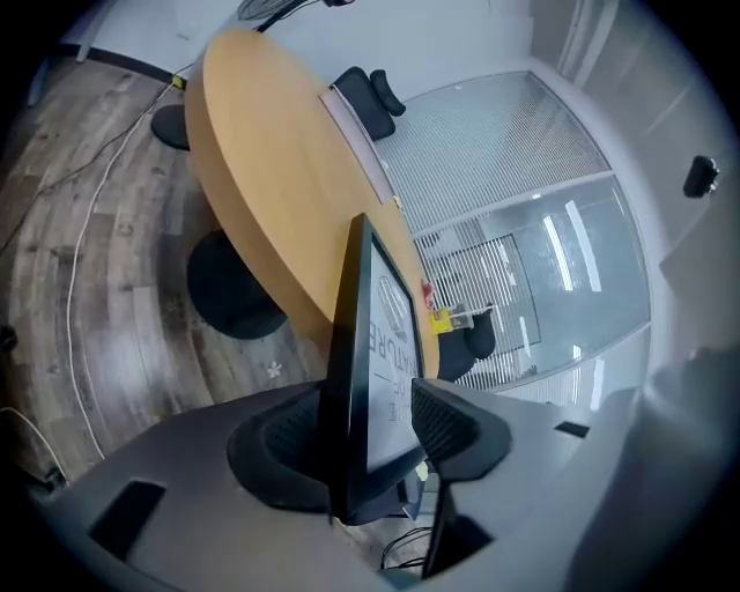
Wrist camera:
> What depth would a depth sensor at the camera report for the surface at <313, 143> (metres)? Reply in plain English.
0.140 metres or so.
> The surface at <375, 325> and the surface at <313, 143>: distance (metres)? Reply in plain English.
The distance is about 0.188 metres.
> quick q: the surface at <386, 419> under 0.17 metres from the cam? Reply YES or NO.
YES.
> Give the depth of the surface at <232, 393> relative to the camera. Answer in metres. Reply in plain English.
It's 0.650 metres away.
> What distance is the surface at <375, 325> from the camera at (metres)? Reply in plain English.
Roughly 0.123 metres.
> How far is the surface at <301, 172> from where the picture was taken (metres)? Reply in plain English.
0.107 metres from the camera.
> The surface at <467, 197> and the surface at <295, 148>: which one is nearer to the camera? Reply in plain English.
The closer one is the surface at <295, 148>.
